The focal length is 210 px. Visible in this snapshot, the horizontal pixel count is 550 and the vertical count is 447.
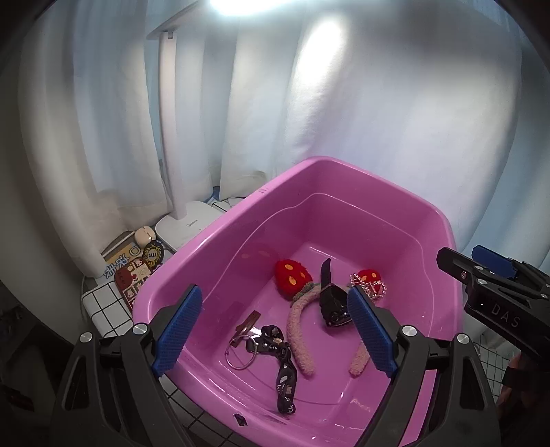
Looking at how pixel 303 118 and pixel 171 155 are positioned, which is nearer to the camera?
pixel 303 118

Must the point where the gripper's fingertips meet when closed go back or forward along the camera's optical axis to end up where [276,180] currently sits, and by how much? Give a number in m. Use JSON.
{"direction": "forward", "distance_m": 0.125}

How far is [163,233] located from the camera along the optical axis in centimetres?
39.7

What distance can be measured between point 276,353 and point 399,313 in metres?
0.20

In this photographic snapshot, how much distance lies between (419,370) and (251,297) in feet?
0.94

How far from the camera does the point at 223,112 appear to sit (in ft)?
1.33

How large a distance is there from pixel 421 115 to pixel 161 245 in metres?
0.53

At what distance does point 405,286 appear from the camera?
0.29 m

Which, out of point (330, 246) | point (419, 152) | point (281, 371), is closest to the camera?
point (281, 371)

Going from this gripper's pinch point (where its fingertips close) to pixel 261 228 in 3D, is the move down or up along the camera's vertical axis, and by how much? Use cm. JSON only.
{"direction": "up", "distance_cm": 3.7}

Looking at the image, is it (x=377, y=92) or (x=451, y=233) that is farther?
(x=377, y=92)

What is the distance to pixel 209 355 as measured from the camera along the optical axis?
0.24 meters

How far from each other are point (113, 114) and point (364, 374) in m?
0.57

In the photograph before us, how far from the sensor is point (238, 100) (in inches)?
13.20

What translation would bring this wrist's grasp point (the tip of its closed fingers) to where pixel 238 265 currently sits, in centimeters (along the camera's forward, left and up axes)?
(10.5, 4.2, -0.5)

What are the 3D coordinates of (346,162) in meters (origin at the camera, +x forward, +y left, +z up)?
(0.326, -0.119, 0.113)

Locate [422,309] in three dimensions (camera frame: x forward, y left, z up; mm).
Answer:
(206, -187, -101)

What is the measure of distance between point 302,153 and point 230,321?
0.27 m

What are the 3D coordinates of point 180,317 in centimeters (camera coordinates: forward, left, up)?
(8.3, 4.3, -4.0)

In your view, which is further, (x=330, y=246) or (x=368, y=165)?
(x=330, y=246)

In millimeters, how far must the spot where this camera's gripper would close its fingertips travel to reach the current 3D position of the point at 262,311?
212

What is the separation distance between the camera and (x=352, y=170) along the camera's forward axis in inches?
12.60

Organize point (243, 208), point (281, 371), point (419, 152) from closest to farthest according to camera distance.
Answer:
point (243, 208)
point (281, 371)
point (419, 152)

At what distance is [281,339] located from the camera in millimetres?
282

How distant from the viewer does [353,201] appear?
345 mm

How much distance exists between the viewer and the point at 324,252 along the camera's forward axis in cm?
41.9

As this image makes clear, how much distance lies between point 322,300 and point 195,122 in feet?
1.30
